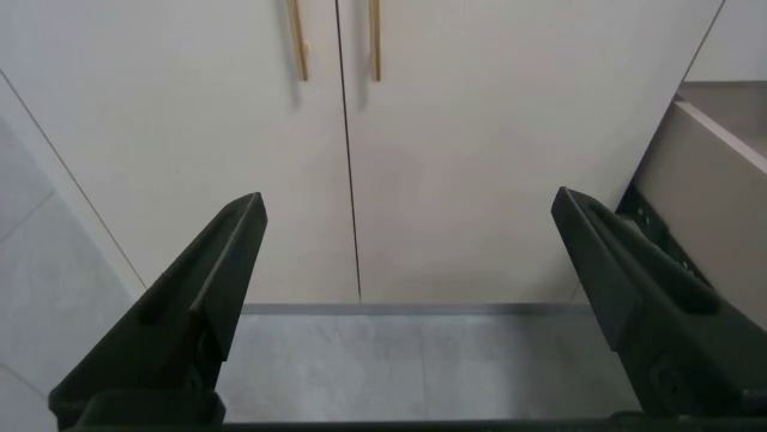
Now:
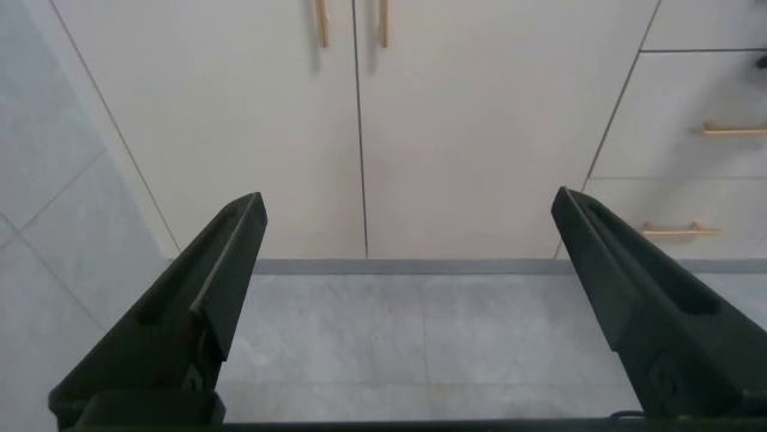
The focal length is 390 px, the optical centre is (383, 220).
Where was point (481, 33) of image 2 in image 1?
[493, 63]
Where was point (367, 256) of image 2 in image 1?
[360, 299]
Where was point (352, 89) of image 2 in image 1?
[340, 126]
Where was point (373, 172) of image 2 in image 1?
[365, 215]
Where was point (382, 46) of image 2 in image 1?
[375, 79]
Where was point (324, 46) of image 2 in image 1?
[304, 79]
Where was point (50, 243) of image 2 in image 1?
out of view
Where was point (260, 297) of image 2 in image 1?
[243, 341]
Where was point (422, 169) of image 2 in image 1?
[422, 213]
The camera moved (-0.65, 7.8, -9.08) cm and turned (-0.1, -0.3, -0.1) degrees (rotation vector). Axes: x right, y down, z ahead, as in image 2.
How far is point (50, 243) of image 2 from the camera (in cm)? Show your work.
Same point in image 1: out of view, so can't triangulate
Estimated depth ≈ 53.2 cm
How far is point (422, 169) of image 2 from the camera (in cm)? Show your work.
Same point in image 1: (422, 213)
Lens distortion: small
Without the rotation = (422, 213) rotated by (0.1, 0.3, 0.1) degrees = (424, 212)
Shift in y = 212 − 169 = 43 px
Pixels from centre = 212 − 220 = -8 px
Depth = (focal length × move down − pixels from centre × move ahead) / shift = (390 × 7.8 − (-8) × (-9.08)) / 43 = (3042 − 72.64) / 43 = 2969.36 / 43 = 69.1 cm
